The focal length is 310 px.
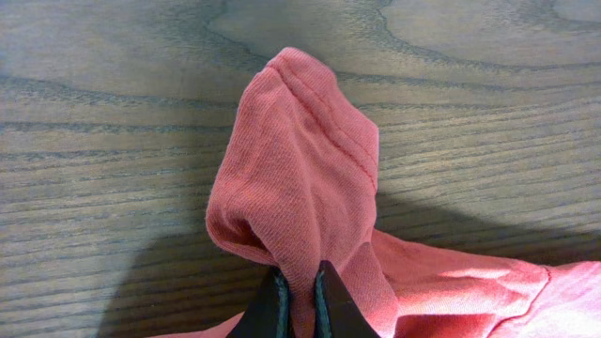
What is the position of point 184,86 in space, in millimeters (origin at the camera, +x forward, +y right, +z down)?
(151, -59, -41)

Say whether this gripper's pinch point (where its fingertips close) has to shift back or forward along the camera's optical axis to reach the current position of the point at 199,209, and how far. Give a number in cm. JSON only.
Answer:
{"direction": "forward", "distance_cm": 5.5}

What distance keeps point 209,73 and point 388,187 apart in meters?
0.11

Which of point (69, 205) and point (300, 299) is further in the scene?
point (69, 205)

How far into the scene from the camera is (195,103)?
0.15 meters

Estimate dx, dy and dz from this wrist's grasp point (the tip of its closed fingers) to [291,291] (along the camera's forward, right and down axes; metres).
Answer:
(-0.010, -0.002, 0.000)

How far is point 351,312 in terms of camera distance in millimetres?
62

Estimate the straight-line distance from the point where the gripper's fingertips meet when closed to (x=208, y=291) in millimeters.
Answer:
76

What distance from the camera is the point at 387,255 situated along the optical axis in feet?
0.47

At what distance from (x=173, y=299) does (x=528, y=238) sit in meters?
0.20

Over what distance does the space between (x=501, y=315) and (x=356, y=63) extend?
0.15 m

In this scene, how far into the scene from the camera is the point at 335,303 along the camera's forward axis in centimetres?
6.6

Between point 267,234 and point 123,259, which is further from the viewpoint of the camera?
point 123,259

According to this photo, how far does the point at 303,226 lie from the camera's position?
0.304ft

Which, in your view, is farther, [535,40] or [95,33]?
[535,40]

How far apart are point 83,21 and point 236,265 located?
13.9cm

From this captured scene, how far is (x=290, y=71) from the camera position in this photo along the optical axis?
0.12m

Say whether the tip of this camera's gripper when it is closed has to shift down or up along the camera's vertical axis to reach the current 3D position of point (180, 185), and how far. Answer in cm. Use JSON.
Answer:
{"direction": "up", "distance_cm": 2.6}

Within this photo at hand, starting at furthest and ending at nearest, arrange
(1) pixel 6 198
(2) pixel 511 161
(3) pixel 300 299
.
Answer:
(2) pixel 511 161, (1) pixel 6 198, (3) pixel 300 299

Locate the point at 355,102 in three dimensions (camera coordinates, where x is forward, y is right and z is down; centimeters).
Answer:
(16.4, 2.8, -3.6)

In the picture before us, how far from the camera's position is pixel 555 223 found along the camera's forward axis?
18.1 cm

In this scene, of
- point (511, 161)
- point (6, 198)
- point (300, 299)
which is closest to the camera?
point (300, 299)

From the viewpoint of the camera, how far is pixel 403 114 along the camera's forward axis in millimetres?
168

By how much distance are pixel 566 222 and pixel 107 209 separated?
0.838ft

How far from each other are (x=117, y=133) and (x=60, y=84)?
34 mm

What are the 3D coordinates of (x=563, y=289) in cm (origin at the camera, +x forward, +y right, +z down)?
(16.3, 14.1, 6.5)

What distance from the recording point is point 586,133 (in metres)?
0.19
